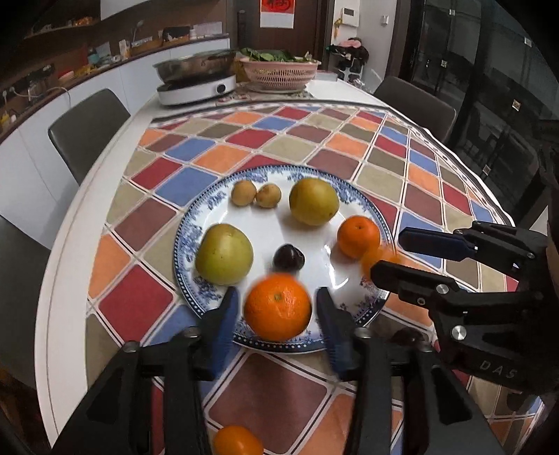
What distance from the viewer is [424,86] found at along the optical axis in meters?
1.060

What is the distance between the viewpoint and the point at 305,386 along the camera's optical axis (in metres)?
0.133

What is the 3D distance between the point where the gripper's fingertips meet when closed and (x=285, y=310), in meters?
0.029

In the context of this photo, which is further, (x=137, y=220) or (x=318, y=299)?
(x=137, y=220)

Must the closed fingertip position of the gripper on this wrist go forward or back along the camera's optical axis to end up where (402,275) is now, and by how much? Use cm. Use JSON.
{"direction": "back", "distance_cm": 2.7}

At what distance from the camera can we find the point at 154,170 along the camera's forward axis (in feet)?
0.946

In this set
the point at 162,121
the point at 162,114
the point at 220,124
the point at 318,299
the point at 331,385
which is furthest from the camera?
the point at 162,114

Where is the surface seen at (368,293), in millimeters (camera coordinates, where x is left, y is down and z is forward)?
(-78, 47, 168)

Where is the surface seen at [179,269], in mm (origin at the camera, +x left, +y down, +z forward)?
(86, 28, 175)

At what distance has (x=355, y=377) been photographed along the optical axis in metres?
0.063

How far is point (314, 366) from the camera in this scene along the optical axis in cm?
14.2

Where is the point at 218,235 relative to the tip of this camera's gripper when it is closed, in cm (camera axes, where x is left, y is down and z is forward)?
(4.3, -3.7, 2.4)

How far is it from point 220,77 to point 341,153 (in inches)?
17.10

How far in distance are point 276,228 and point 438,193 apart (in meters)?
0.286

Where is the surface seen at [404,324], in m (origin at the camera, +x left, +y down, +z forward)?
(-0.116, 0.079, 0.160)

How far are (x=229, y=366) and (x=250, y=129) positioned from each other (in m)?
0.377

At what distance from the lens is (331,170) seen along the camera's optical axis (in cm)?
29.0

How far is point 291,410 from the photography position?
0.121 meters

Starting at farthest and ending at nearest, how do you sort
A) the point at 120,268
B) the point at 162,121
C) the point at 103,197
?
the point at 162,121, the point at 103,197, the point at 120,268

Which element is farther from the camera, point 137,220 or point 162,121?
point 162,121

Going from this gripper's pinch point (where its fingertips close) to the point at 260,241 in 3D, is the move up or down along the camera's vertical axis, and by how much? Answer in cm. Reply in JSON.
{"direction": "up", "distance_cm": 3.1}

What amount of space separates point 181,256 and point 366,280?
17.0 centimetres

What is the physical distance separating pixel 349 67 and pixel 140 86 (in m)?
1.782

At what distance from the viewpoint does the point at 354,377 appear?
0.063m

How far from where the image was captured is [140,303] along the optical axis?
0.165 meters

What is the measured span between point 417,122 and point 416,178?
1.404 feet

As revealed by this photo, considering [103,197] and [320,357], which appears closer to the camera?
[320,357]
